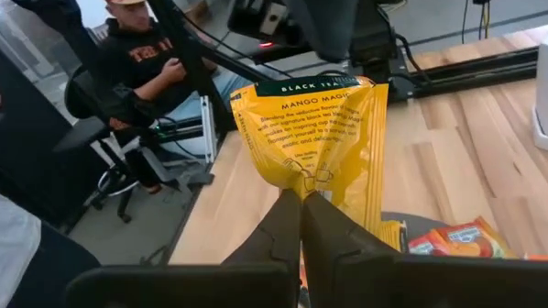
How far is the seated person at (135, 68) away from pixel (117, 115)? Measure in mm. approx. 717 mm
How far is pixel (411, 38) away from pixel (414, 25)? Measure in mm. approx. 277 mm
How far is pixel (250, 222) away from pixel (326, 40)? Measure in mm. approx. 407 mm
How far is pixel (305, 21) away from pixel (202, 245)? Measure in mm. approx. 438 mm
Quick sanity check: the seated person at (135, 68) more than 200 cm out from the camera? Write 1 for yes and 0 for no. 0
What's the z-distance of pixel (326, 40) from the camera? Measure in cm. approx. 11.9 cm
